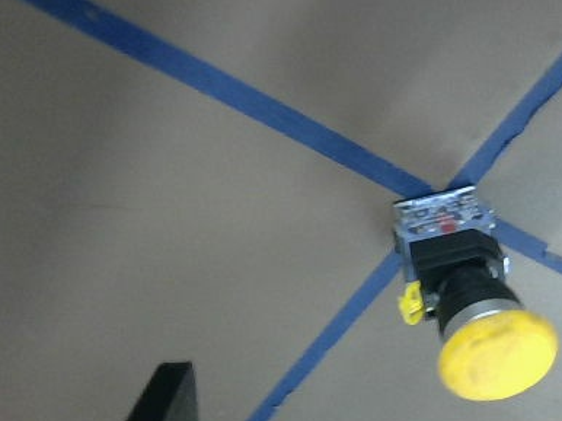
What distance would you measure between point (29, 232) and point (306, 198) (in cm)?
10.0

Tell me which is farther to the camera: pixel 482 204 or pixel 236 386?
pixel 236 386

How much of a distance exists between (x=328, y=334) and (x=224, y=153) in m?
0.103

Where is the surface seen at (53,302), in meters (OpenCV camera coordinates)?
(-0.088, 0.036, 0.276)

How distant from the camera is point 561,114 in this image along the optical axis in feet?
0.784

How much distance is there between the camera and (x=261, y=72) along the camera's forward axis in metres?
0.222

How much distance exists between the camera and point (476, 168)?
0.824 feet

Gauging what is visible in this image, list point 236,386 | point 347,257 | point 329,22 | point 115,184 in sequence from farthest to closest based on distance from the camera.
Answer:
point 236,386 → point 347,257 → point 115,184 → point 329,22

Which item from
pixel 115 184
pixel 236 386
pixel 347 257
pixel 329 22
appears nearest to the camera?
pixel 329 22

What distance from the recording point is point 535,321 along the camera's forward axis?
0.202 metres

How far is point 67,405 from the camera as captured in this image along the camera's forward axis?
0.313 m

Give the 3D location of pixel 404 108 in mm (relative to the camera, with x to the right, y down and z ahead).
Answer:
(43, -35, 233)

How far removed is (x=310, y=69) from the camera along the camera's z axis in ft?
0.729

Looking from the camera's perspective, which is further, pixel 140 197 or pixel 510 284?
pixel 510 284

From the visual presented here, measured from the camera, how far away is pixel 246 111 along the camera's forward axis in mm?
230

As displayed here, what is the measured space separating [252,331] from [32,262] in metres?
0.092

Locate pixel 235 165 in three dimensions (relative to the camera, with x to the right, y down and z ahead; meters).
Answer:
(-0.016, -0.016, 0.243)

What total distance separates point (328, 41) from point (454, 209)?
7.9cm

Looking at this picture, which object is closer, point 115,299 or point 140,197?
point 140,197

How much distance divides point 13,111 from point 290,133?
88mm

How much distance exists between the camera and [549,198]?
0.861ft

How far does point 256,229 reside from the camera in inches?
10.28
